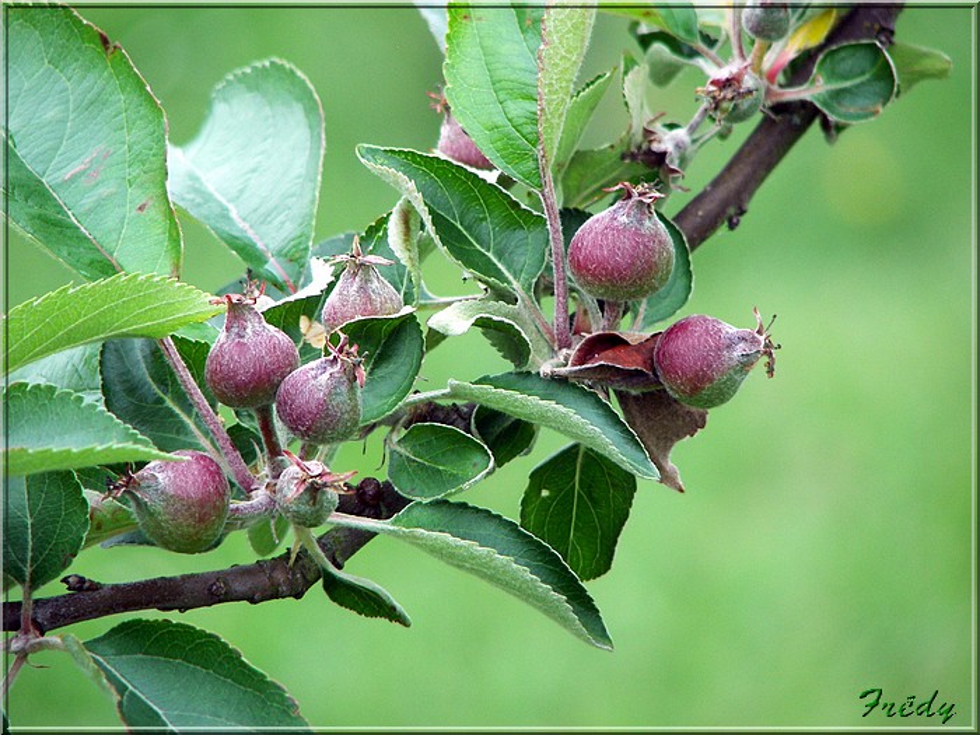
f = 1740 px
The unripe apple located at (623, 248) is roughly 17mm across.
The fuzzy leaf underside located at (258, 168) is roughly 31mm across.
The longest visible dimension of the green leaf located at (497, 559) is 52mm.
The estimate for the length of the leaf stem located at (556, 256) is 35mm.
From the viewpoint of this photo, the leaf stem located at (556, 256) is 312mm away.
The distance separating the green leaf located at (497, 559) and the fuzzy leaf underside located at (258, 168) is roughly 126mm.
